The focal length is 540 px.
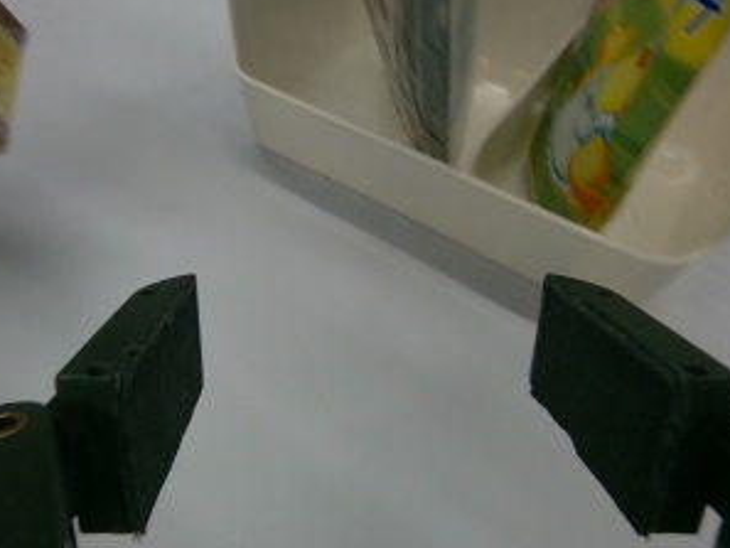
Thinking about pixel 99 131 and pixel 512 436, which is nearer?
pixel 512 436

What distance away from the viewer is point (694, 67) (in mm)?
175

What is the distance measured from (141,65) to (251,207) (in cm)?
15.4

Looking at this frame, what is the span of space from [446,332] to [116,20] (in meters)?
0.329

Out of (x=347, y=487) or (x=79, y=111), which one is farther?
(x=79, y=111)

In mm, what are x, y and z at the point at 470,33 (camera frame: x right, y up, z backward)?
(36, 83, -188)

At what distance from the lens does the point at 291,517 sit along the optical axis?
180mm

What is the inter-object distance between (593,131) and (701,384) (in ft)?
0.506

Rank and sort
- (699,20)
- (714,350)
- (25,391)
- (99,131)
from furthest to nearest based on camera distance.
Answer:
(99,131), (714,350), (25,391), (699,20)

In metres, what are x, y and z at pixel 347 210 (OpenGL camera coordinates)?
(-0.009, 0.032, -0.268)

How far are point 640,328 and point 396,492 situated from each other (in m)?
0.128

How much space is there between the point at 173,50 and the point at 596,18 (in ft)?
0.847

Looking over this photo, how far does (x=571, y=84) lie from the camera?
231mm

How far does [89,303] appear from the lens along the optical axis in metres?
0.227

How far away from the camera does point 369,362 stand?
21.7 cm

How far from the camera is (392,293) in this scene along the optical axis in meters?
0.239

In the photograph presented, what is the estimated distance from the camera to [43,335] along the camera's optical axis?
0.216 m

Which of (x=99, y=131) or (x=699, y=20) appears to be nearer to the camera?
(x=699, y=20)

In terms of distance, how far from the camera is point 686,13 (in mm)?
173

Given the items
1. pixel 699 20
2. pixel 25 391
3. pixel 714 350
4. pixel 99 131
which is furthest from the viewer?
pixel 99 131

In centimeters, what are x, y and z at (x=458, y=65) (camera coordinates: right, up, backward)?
(3.2, 7.3, -18.9)

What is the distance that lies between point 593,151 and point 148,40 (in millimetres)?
301

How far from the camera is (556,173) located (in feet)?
0.750
